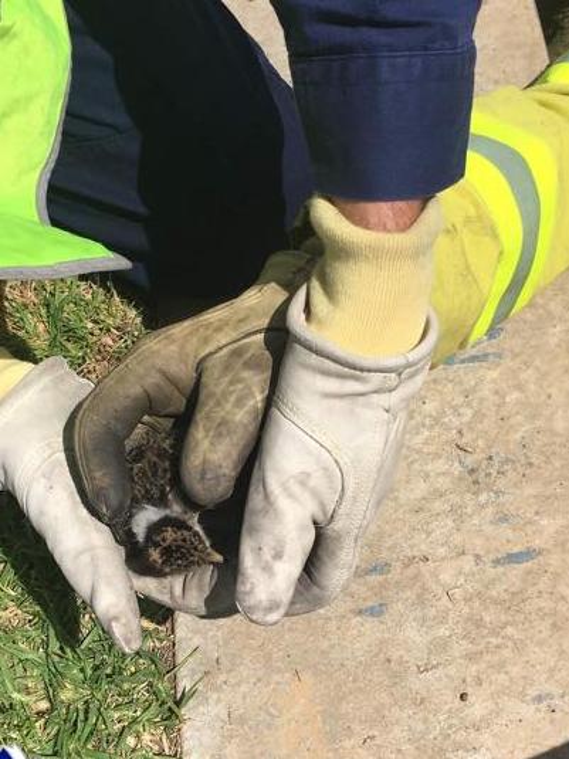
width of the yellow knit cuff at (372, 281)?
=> roughly 7.7 centimetres
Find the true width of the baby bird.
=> roughly 4.3 centimetres
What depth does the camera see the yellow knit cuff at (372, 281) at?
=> roughly 105.1 centimetres
